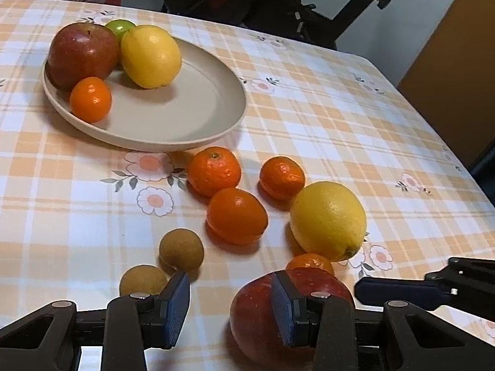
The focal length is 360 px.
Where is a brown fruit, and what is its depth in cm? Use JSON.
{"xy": [83, 50], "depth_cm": 26.1}
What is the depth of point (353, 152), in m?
0.394
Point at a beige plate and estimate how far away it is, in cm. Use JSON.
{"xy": [184, 115], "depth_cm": 32.4}
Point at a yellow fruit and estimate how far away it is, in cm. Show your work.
Location: (327, 216)
Opposite edges: (291, 207), (365, 232)
Size in pixels = sqrt((365 - 291)^2 + (232 - 207)^2) = 78 px
Physical size: about 5.6 cm
Distance from the camera = focal length * physical size / size in pixels = 360 * 5.6 / 78 = 25.8 cm
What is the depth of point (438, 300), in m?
0.178
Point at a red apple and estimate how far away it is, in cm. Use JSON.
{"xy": [253, 324], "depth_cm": 15.6}
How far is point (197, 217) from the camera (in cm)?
25.9
